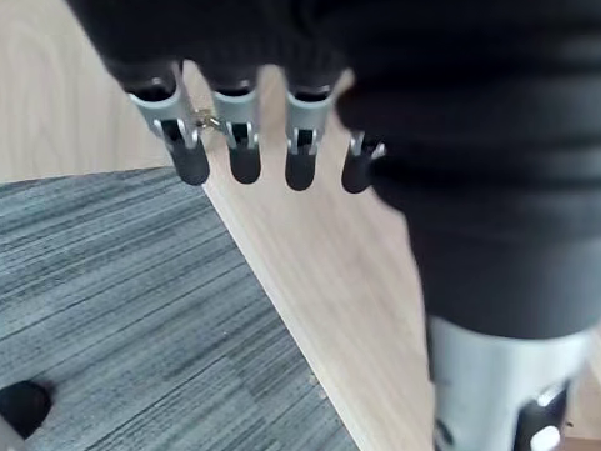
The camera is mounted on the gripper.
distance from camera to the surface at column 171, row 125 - 125 mm
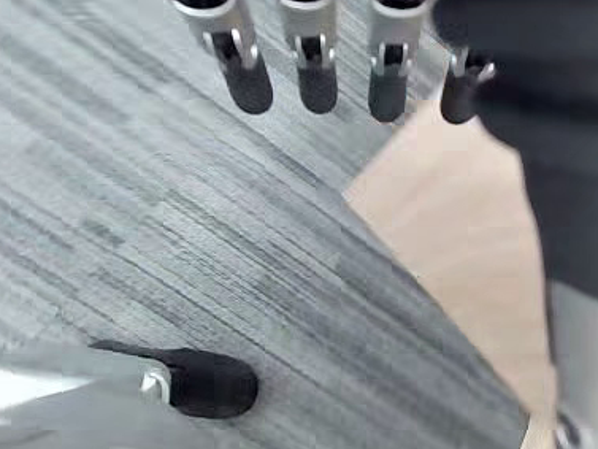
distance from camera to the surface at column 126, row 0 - 641 mm
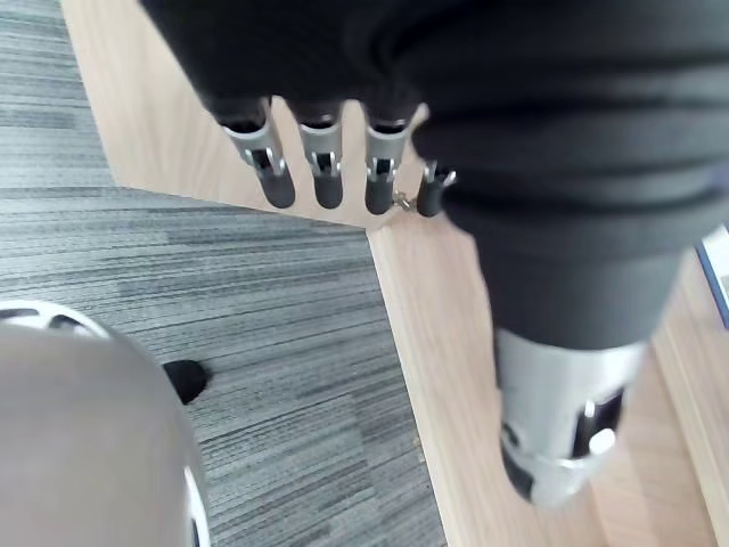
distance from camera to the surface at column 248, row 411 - 523 mm
